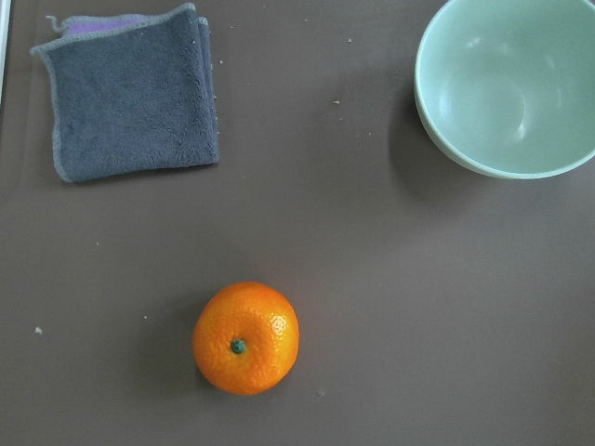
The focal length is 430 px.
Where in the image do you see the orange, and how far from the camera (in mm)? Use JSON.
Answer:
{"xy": [246, 338], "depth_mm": 269}

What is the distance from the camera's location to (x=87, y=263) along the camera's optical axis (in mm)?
332

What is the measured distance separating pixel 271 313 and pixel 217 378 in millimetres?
53

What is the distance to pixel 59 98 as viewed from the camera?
0.336 meters

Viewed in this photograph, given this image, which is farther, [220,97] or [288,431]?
[220,97]

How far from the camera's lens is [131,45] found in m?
0.337

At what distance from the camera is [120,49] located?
33.7 cm

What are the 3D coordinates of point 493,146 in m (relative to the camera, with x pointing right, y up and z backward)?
(0.145, 0.056, -0.320)

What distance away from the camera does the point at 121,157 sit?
32.3 cm

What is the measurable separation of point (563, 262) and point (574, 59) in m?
0.144

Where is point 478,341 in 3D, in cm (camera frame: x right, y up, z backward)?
(13.1, -8.8, -31.4)

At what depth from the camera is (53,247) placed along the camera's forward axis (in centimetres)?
33.4

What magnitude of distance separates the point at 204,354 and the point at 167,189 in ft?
0.440

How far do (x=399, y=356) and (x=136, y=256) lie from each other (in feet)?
0.695

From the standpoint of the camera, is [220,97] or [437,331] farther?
[220,97]

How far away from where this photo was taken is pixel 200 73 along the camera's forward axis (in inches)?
12.85

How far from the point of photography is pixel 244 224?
0.330 metres
